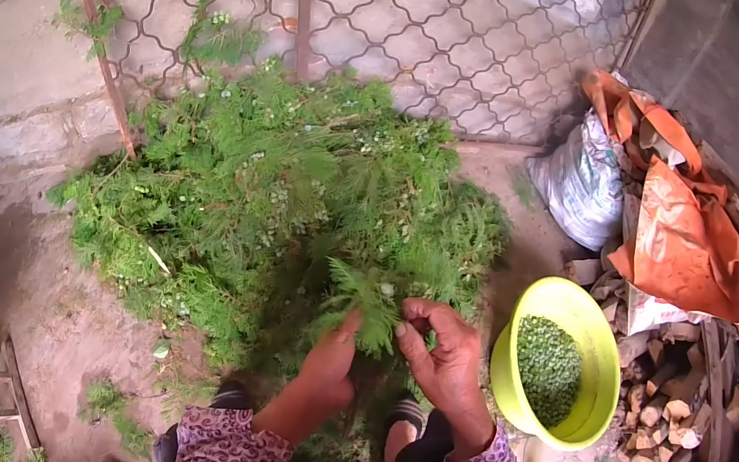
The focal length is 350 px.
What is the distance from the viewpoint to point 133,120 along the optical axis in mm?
764

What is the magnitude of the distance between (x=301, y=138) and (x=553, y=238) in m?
1.004

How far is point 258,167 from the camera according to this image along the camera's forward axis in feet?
2.455

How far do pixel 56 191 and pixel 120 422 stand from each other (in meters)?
0.774

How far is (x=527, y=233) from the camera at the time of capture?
46.49 inches

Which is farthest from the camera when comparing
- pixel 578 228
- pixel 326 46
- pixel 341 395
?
pixel 578 228

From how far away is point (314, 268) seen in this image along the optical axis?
73.9 cm

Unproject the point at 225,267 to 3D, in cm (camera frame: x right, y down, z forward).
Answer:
(-33.0, 8.0, 74.1)

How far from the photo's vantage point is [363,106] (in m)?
0.963

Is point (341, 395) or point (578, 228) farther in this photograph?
point (578, 228)

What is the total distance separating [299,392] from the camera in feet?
0.976

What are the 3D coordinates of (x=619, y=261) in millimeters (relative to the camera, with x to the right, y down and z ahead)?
(806, 66, 887)

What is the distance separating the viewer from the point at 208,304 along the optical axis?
69.5 centimetres

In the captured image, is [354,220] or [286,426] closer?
[286,426]

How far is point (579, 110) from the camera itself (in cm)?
119.0

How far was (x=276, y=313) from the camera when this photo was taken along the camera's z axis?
741 mm

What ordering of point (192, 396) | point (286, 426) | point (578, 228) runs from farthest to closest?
1. point (578, 228)
2. point (192, 396)
3. point (286, 426)

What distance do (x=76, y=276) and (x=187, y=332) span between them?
0.395 m

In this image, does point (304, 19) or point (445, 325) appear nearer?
point (445, 325)

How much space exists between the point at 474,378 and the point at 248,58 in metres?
0.874

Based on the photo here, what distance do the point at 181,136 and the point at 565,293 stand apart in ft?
3.808

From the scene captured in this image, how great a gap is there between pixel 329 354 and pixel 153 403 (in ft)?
1.913

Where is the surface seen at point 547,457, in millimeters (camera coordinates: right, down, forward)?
(556, 629, 754)
